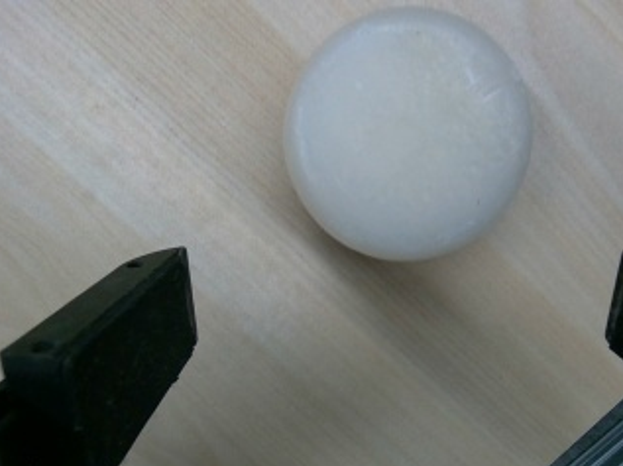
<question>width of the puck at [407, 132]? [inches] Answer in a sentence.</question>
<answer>Side to side, the width of the puck at [407, 132] is about 2.4 in.</answer>
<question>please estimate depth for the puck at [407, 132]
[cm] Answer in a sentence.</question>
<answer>The puck at [407, 132] is at a depth of 10.4 cm.</answer>
